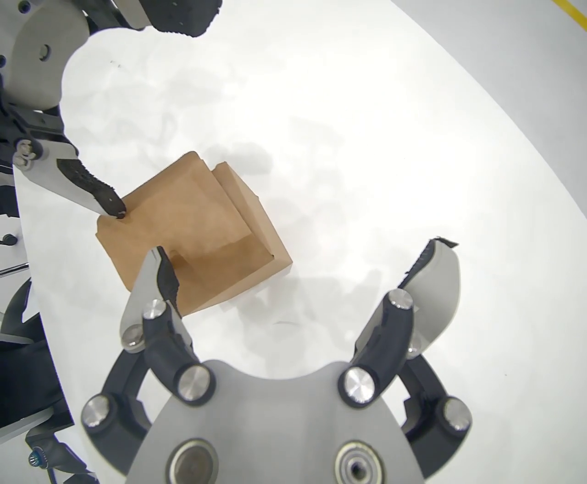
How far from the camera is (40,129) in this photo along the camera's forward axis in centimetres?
11.4

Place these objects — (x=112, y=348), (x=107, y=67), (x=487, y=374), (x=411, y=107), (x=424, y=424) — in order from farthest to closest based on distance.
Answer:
(x=107, y=67), (x=112, y=348), (x=411, y=107), (x=487, y=374), (x=424, y=424)

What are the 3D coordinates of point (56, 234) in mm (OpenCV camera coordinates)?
(-311, 1, 295)

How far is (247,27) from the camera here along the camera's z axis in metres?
0.280

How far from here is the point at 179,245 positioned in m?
0.143

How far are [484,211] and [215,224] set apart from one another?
0.783 feet

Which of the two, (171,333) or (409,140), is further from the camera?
(409,140)

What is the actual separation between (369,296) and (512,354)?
133 mm

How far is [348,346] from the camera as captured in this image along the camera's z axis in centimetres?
20.2

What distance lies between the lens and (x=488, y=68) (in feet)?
0.690

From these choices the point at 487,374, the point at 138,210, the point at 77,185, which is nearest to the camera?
the point at 77,185

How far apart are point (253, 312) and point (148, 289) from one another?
0.487ft

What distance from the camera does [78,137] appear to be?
31.1 cm

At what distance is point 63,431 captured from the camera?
0.493m

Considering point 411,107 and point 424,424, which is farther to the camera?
point 411,107

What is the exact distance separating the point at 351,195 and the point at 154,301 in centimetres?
19.3

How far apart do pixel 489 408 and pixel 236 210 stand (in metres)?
0.269

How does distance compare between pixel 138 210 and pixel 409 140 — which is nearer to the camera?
pixel 138 210

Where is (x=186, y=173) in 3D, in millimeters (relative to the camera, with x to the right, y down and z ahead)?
(-61, -39, 140)

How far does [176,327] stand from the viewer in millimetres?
77

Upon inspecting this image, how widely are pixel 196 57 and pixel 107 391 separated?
1.210 ft

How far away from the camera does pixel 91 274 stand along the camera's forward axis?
10.76 inches

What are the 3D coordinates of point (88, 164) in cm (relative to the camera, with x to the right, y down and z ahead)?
(-26.8, -9.6, 29.9)
